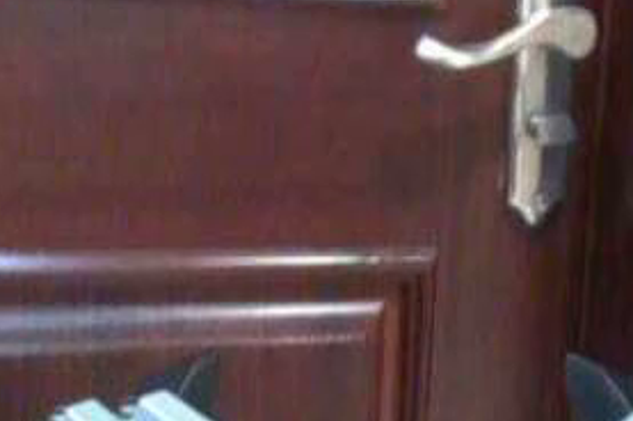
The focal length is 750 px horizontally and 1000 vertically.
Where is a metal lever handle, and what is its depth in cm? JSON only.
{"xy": [563, 28], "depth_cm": 46.0}
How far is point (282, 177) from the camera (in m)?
0.460
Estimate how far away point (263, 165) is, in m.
0.456
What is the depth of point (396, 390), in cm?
49.1
